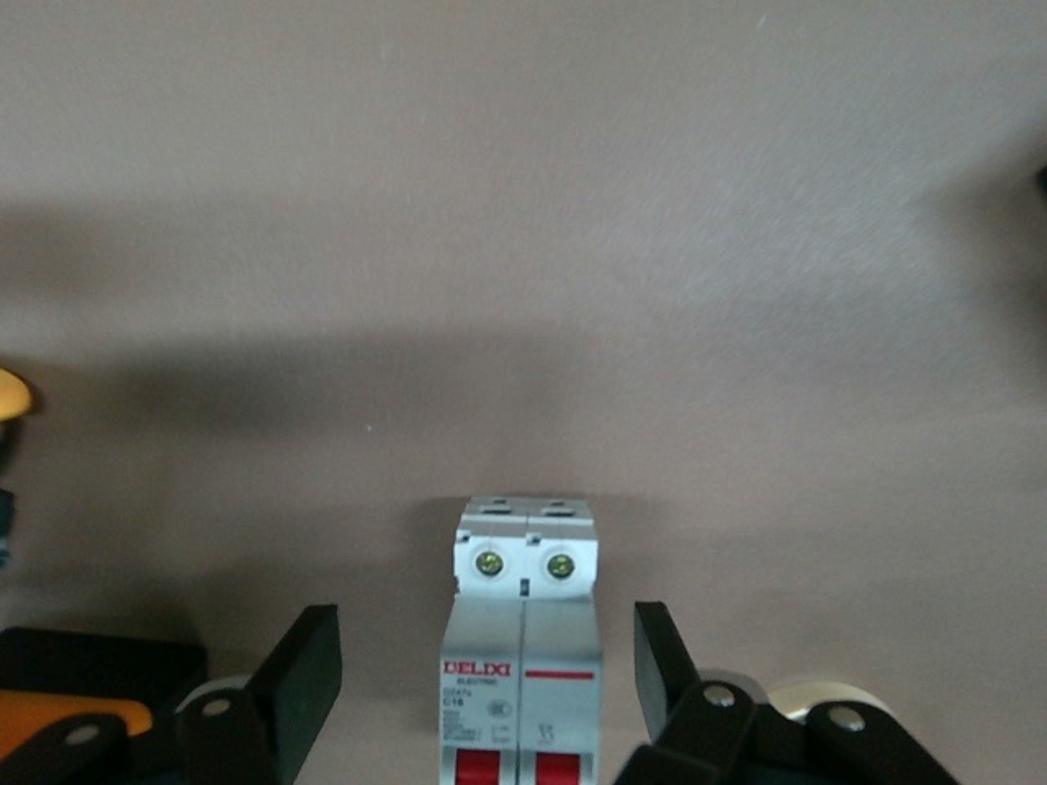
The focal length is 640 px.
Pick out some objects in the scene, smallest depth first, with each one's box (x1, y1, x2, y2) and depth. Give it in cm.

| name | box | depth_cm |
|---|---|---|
| white circuit breaker | [440, 497, 602, 785] | 13.7 |
| yellow object | [0, 368, 31, 422] | 18.8 |

